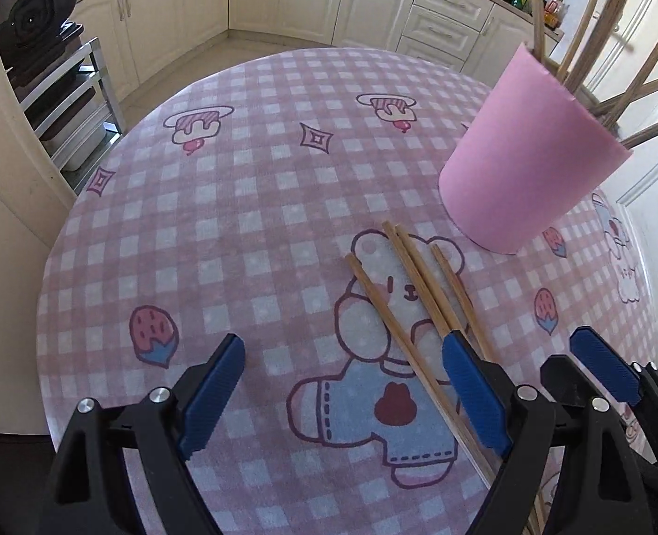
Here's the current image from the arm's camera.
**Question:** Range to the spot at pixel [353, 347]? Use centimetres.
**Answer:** It's 12.9 centimetres away.

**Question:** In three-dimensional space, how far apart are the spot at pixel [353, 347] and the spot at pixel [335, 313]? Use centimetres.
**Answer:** It comes to 1.8 centimetres.

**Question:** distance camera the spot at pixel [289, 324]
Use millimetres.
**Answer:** I'd say 129 millimetres.

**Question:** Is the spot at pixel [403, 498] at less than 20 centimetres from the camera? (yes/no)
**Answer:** yes

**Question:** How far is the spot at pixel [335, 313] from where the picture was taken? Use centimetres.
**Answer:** The camera is 13.4 centimetres from the spot at pixel [335, 313].

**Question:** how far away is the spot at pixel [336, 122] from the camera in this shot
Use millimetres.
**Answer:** The spot at pixel [336, 122] sits about 188 millimetres away.

